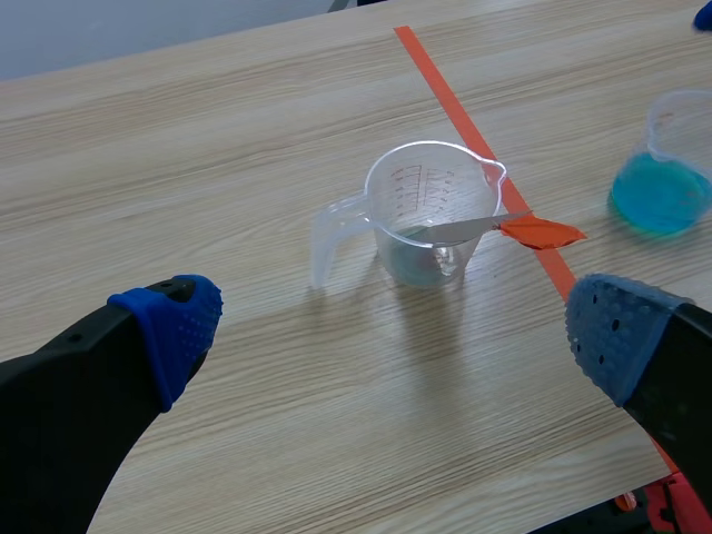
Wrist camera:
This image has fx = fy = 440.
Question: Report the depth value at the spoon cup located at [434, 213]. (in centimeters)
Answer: Around 37.1 centimeters

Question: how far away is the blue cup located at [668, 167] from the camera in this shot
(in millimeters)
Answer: Around 328 millimeters

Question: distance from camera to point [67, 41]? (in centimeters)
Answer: Around 72.0 centimeters

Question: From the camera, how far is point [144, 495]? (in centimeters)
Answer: Around 29.4 centimeters

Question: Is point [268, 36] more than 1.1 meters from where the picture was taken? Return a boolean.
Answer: False

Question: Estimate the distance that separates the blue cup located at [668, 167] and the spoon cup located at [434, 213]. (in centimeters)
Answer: Around 17.8 centimeters

